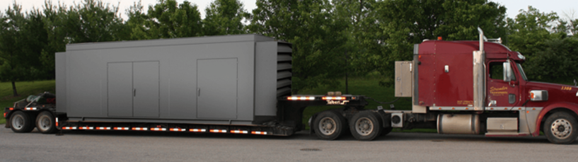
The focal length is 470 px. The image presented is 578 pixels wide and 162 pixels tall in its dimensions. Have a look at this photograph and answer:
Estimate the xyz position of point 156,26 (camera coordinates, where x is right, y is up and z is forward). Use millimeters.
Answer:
(-6034, 2461, 21278)

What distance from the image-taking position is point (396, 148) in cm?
1038

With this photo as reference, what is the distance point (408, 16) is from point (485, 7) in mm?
2902

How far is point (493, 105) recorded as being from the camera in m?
11.5

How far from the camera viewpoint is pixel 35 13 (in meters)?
30.9

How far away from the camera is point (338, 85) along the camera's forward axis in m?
21.3

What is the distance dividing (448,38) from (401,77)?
5700 millimetres

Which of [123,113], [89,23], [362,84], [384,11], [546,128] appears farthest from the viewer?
[362,84]

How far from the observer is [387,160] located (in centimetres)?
861

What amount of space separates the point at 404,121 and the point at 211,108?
17.5 ft

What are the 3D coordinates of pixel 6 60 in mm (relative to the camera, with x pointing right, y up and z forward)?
(-17275, 1235, 28833)

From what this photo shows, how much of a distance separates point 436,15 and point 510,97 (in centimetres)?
754

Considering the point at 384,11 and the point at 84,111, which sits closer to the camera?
the point at 84,111

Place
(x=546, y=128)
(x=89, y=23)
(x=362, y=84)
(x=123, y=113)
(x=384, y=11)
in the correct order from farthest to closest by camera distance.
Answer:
1. (x=362, y=84)
2. (x=89, y=23)
3. (x=384, y=11)
4. (x=123, y=113)
5. (x=546, y=128)

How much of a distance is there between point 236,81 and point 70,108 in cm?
586

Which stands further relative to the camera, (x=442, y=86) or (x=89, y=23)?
(x=89, y=23)

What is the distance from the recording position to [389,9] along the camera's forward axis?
18.6 meters

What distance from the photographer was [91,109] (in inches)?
575

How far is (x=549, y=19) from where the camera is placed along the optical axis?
45526 mm

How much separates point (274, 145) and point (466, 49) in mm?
5333

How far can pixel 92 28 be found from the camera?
2678cm

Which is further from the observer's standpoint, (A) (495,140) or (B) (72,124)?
(B) (72,124)

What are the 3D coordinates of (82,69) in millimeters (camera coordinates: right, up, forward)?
(-6439, 355, 14688)
